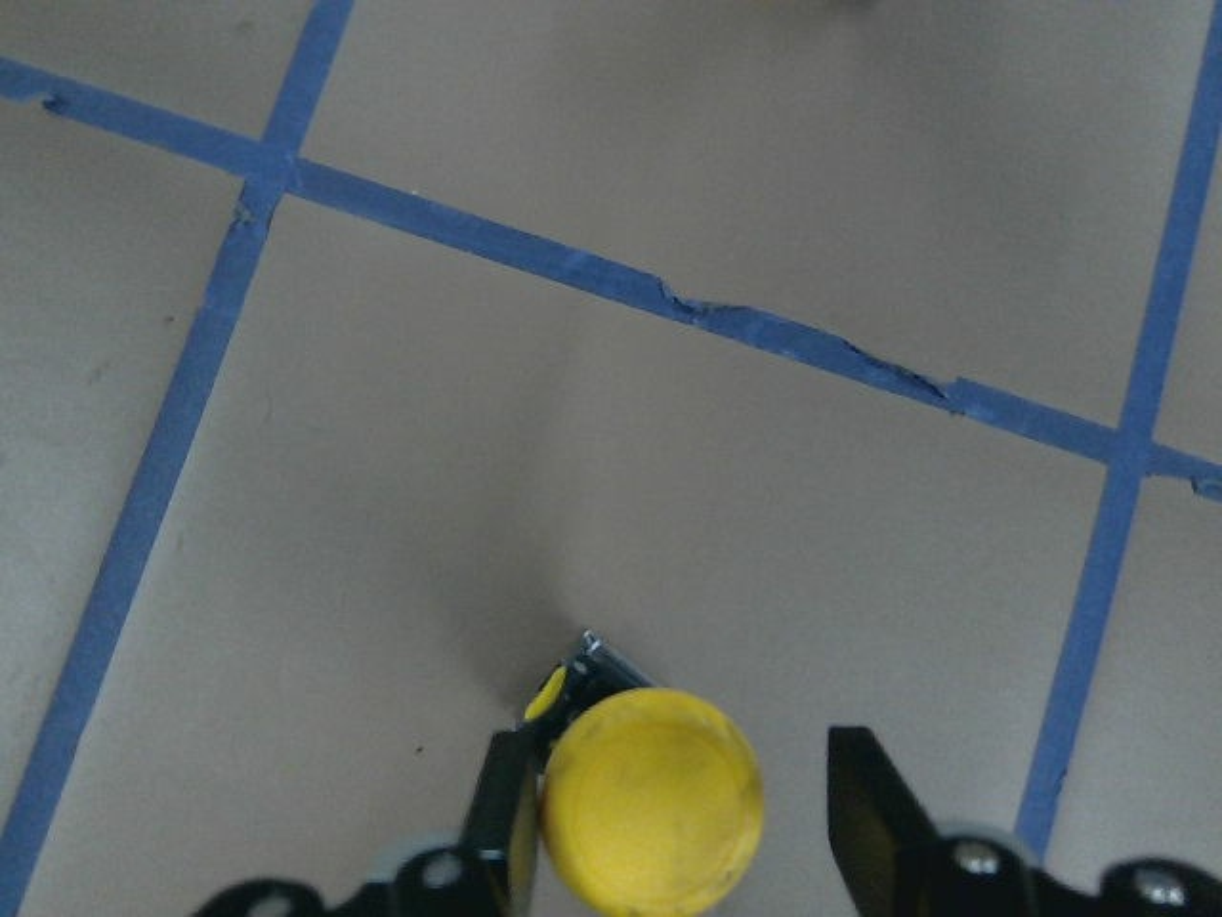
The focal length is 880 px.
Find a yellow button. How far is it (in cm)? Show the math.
Location: (652, 788)
Opposite edges: (543, 802), (762, 802)
Apparent size = 762 - 543 = 219 px
True size ≈ 3.7 cm
Distance = focal length × true size / apparent size = 880 × 3.7 / 219 = 14.9 cm
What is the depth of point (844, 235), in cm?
23.5
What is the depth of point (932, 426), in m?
0.23
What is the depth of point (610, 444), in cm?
22.7
